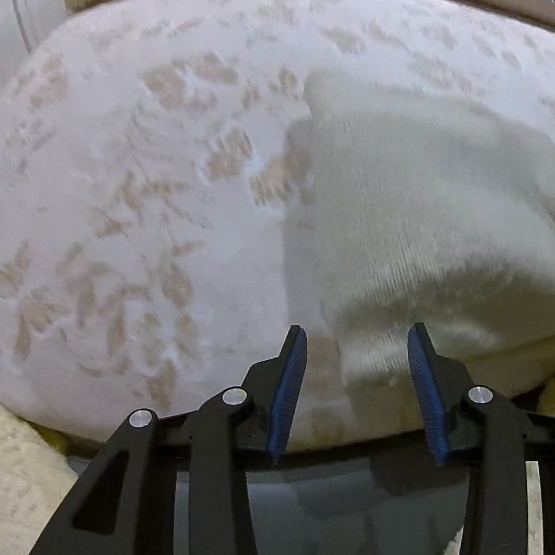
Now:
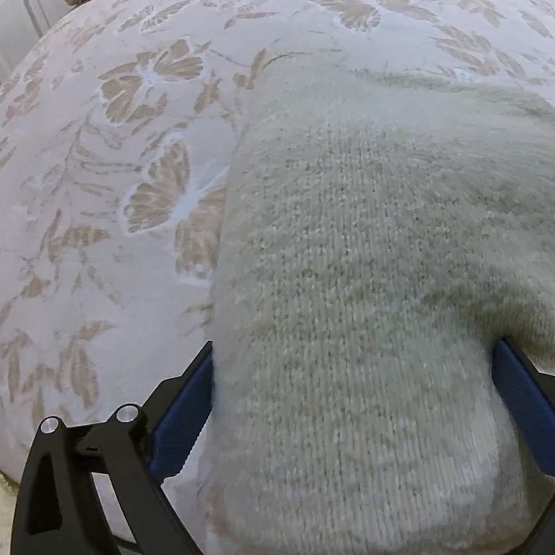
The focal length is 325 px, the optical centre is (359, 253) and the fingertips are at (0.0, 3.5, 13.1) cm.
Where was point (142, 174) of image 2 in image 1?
[211, 147]
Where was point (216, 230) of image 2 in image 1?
[281, 182]
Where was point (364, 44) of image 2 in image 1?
[358, 66]
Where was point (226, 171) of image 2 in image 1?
[281, 146]
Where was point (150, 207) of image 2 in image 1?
[224, 167]
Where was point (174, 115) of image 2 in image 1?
[225, 109]
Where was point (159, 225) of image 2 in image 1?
[235, 178]
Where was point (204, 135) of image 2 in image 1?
[257, 123]
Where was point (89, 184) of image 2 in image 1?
[158, 153]
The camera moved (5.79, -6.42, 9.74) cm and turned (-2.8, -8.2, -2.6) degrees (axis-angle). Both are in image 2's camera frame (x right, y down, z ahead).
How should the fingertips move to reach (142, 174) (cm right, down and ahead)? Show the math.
Match in image 1: (211, 147)
Lens distortion: too large to triangulate
Estimated depth ~ 18.9 cm
Right of the camera ~ -15.5 cm
Down from the camera ~ -5.7 cm
From the fingertips = (right, down, depth) - fingertips = (-15.5, -5.7, 18.9) - (0.0, 3.5, 13.1) = (-15.5, -9.2, 5.8) cm
Would closing now pinch that exact spot? no
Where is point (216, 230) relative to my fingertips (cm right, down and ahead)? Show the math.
Match in image 1: (281, 182)
Lens distortion: small
Without the rotation = (281, 182) rotated by (2.8, 8.2, 2.6) degrees = (332, 165)
Disparity in x = 332 - 216 = 116 px
Pixels from centre = 332 - 359 = -27 px
Depth = (focal length * move right - pixels from centre * move ahead) / disparity = (325 * 5.79 - (-27) * 9.74) / 116 = (1881.75 - (-262.98)) / 116 = 2144.73 / 116 = 18.5 cm
Right of the camera ~ -8.7 cm
Down from the camera ~ -1.4 cm
From the fingertips = (right, down, depth) - fingertips = (-8.7, -1.4, 18.5) - (0.0, 3.5, 13.1) = (-8.7, -4.9, 5.4) cm
Would closing now pinch that exact spot? no
